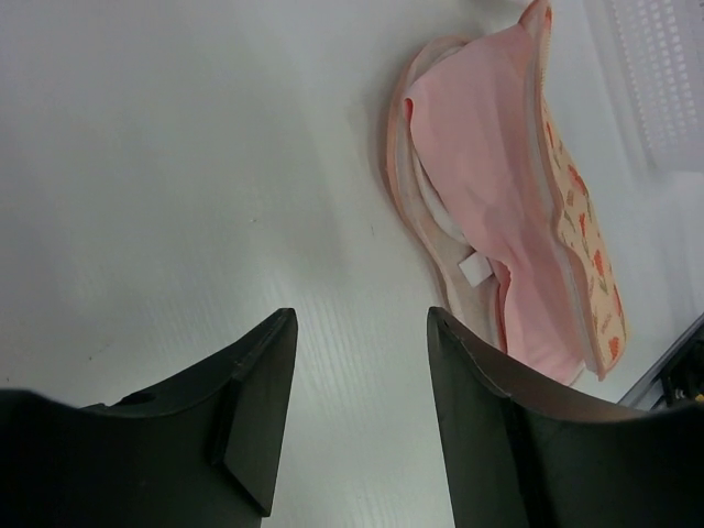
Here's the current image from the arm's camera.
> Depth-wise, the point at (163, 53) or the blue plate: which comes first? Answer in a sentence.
This image doesn't seem to have a blue plate in it.
